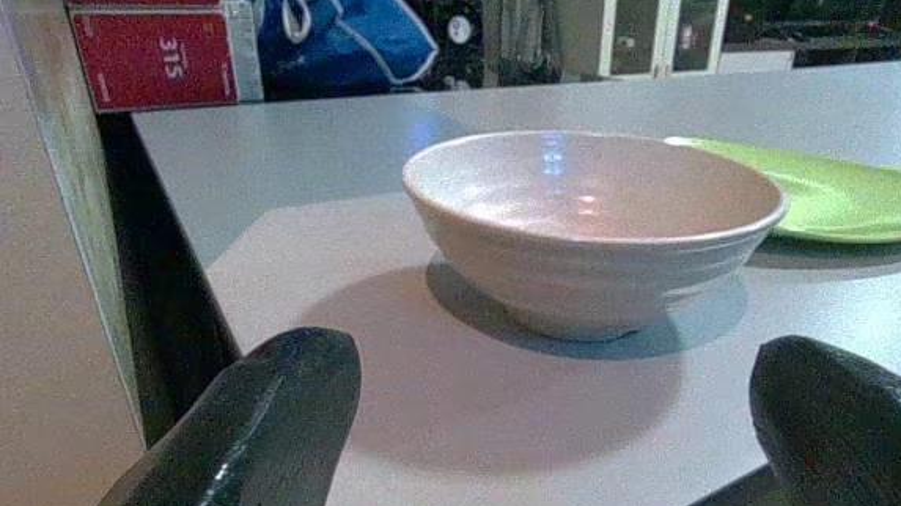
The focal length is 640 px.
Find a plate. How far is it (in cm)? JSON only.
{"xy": [843, 201], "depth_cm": 47.0}
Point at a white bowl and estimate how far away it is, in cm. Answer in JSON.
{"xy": [540, 241], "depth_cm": 21.4}
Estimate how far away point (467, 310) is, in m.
0.307
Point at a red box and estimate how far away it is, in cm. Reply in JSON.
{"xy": [148, 60], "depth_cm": 72.9}
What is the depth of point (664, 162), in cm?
33.4
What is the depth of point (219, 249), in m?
0.371
